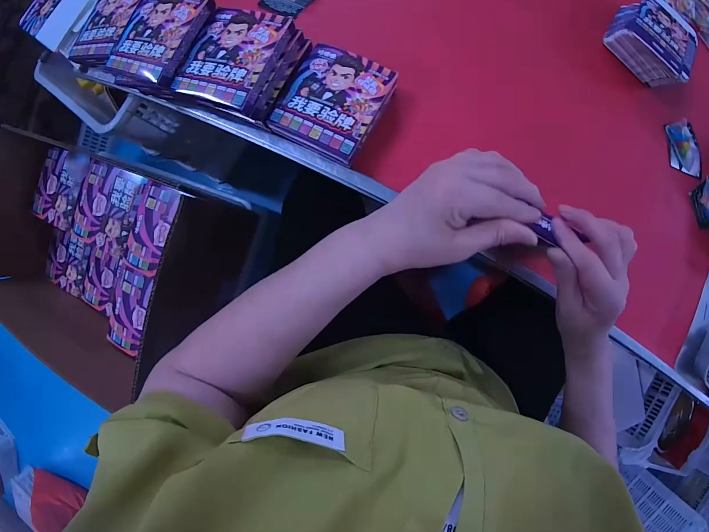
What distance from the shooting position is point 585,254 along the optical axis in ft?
0.729

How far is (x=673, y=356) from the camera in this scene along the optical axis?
33.4 cm

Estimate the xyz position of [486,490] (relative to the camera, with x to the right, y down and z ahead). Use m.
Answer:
(0.074, 0.129, 0.165)

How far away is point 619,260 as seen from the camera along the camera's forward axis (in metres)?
0.217

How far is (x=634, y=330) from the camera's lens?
34.6 cm

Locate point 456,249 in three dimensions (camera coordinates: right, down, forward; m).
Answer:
(0.067, -0.011, 0.231)

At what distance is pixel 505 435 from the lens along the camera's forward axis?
0.194 metres

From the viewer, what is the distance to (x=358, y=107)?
29.4cm

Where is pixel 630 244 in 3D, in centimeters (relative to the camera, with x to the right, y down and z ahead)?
(22.0, -2.0, 22.2)

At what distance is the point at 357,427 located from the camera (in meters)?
0.182

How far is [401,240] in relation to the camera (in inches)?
9.40

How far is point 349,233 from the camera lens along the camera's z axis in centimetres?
26.8
